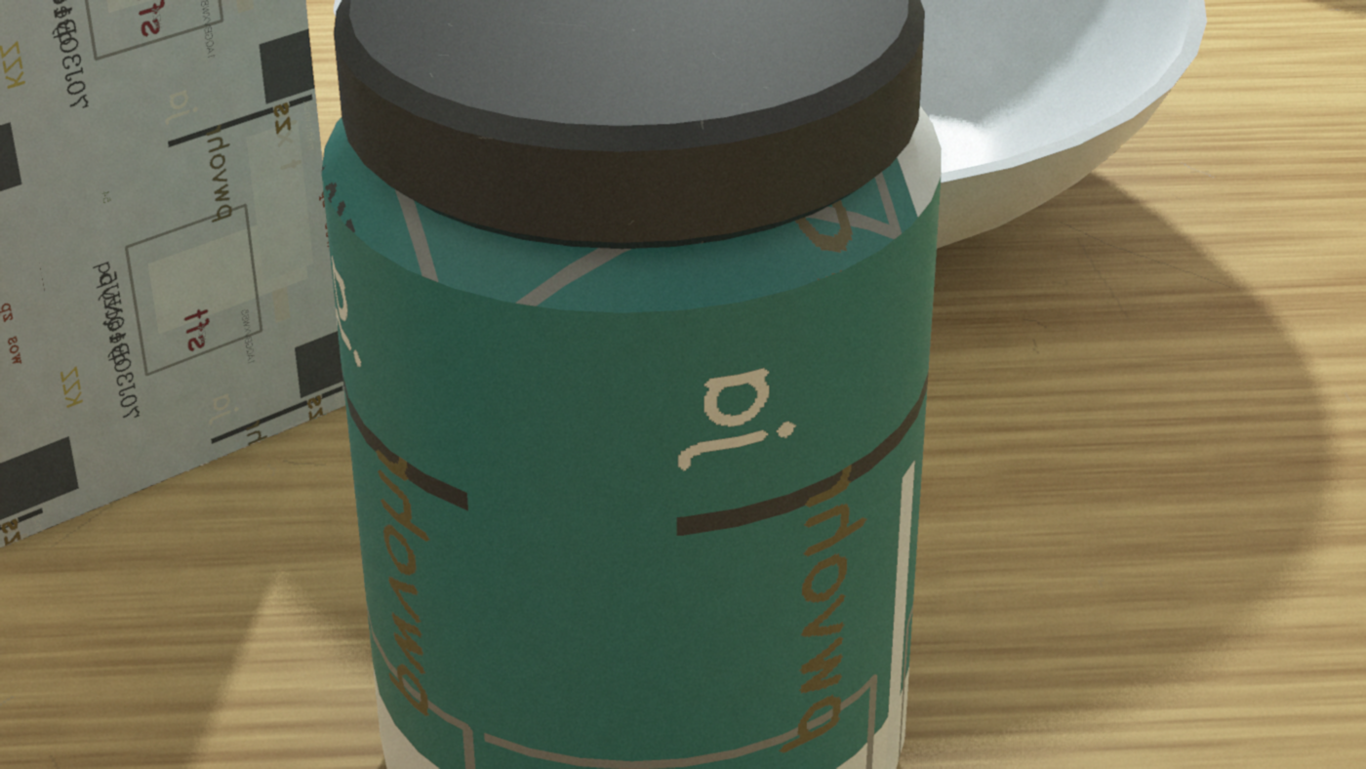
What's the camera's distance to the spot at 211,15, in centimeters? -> 35.2
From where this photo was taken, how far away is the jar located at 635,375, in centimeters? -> 25.5
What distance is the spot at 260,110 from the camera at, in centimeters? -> 36.6
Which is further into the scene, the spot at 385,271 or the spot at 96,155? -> spot at 96,155
